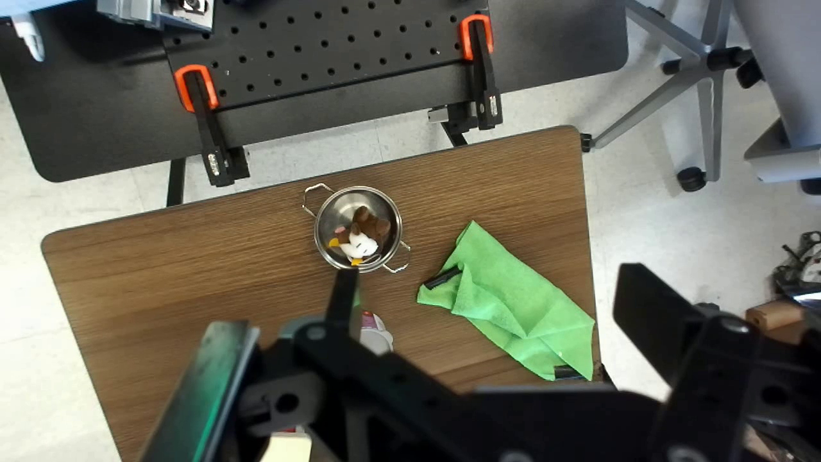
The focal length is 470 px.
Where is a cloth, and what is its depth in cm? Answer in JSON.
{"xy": [516, 298], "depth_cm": 60.8}
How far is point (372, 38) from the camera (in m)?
0.462
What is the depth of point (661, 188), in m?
1.479
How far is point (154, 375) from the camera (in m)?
0.562
